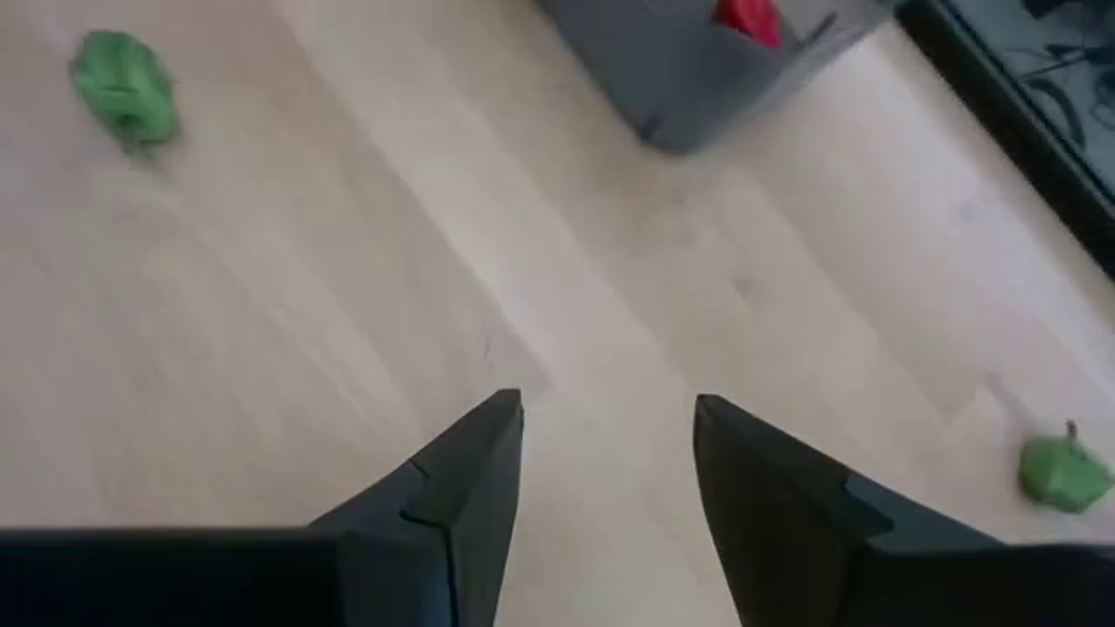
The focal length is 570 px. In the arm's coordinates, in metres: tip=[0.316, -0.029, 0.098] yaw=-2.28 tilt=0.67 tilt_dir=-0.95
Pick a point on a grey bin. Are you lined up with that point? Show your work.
Grey bin: pixel (687, 77)
Going straight down, the gripper lands at: (534, 446)
Error right in the image ≈ 0.048 m
Error up in the image ≈ 0.133 m
Image right, in the arm's axes = (cos(yaw), sin(yaw)) = (cos(-2.28), sin(-2.28)) = (-0.651, -0.759)
Image up, in the arm's axes = (-sin(yaw), cos(yaw)) = (0.759, -0.651)
Move = error right × image right + error up × image up = 0.048 × (-0.651, -0.759) + 0.133 × (0.759, -0.651) = (0.070, -0.123) m
Target = tip + move = (0.316, -0.029) + (0.070, -0.123) = (0.386, -0.152) m
Distance to move = √(0.070² + (-0.123)²) = 0.142 m
Lined up (within 0.02 m)? 0.142 ≥ 0.02, so no
